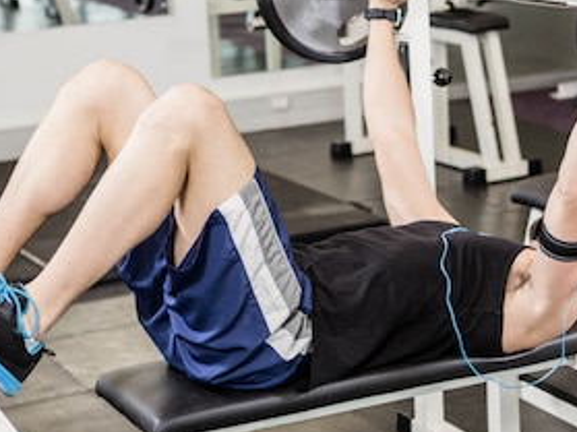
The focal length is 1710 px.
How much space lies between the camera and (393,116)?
3061 millimetres

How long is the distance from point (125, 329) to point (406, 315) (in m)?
1.74

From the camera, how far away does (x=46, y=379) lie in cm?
399

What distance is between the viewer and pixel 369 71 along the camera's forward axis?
3.13m

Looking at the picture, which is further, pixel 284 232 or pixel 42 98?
pixel 42 98

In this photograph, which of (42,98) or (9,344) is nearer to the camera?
(9,344)

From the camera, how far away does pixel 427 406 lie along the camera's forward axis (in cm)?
340

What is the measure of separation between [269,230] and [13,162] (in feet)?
11.7

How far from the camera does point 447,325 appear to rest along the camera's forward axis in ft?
8.98

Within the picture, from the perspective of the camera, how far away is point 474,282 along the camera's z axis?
9.04ft

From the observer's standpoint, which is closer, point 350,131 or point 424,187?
point 424,187

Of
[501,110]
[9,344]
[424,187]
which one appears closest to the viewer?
[9,344]

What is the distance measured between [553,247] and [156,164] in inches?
24.2

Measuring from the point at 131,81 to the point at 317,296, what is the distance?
0.49 metres

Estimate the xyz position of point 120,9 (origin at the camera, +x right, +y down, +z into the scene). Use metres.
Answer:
(-0.62, -0.76, 6.38)

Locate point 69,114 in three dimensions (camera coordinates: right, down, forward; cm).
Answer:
(-36, -17, 284)

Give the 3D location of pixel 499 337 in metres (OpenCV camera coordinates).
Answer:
(0.34, 0.20, 2.75)

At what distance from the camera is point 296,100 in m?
6.64

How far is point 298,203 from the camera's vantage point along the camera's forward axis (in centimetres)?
514

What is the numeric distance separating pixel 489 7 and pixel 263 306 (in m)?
4.38

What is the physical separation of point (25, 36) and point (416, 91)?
327 centimetres

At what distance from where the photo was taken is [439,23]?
5.78 meters

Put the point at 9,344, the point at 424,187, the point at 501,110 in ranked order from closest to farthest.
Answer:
1. the point at 9,344
2. the point at 424,187
3. the point at 501,110
